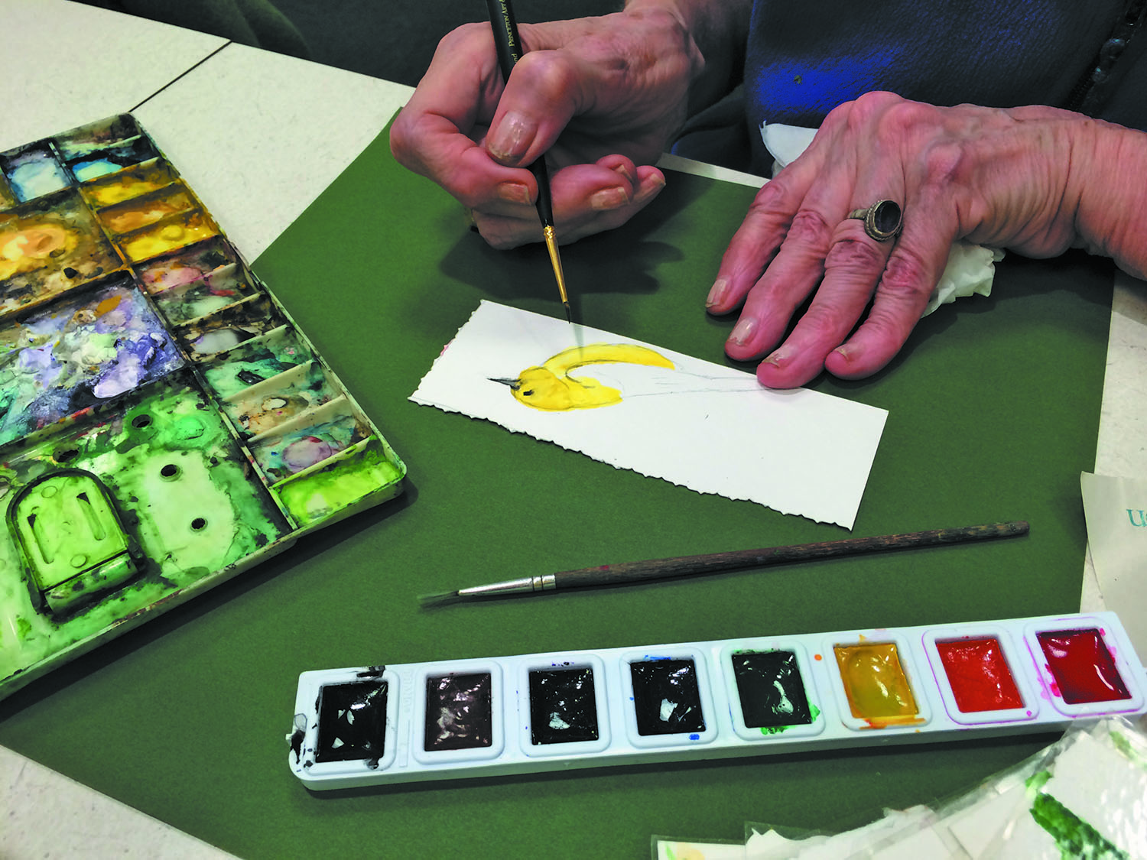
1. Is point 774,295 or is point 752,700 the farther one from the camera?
point 774,295
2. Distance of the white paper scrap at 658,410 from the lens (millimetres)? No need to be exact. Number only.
284
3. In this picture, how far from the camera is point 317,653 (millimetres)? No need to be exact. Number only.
244
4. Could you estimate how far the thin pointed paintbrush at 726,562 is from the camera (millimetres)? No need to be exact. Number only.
253
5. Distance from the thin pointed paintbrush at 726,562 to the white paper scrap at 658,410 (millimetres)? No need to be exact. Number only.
55
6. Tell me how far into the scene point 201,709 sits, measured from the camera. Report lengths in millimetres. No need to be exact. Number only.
237
